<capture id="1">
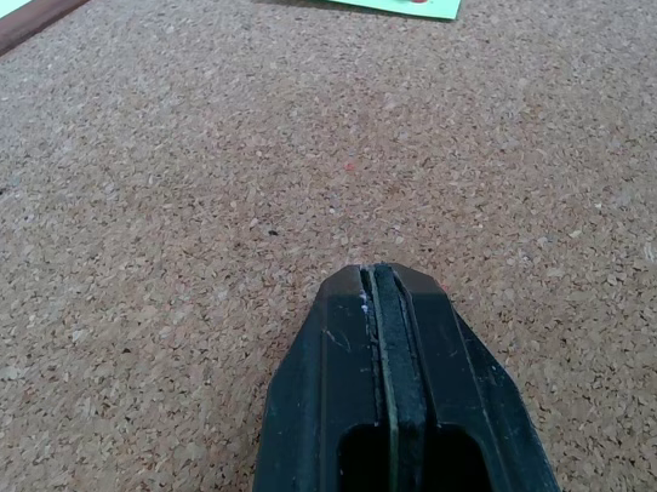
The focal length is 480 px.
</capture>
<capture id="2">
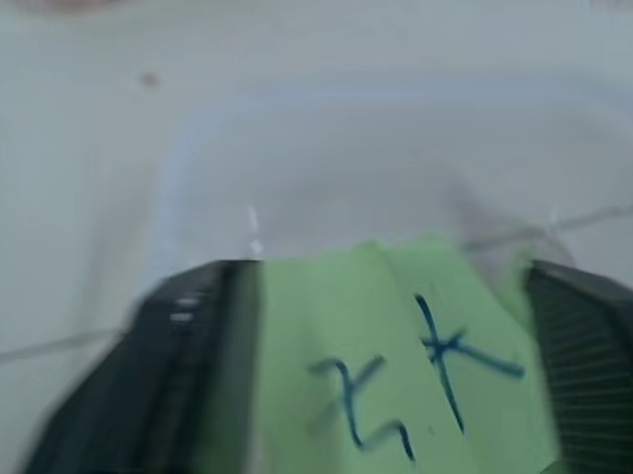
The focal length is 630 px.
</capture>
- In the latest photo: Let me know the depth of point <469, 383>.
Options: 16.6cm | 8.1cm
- 16.6cm
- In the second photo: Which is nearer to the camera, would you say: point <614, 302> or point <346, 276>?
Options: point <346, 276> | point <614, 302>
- point <614, 302>
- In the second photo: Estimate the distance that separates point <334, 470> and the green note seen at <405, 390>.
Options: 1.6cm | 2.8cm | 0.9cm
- 2.8cm
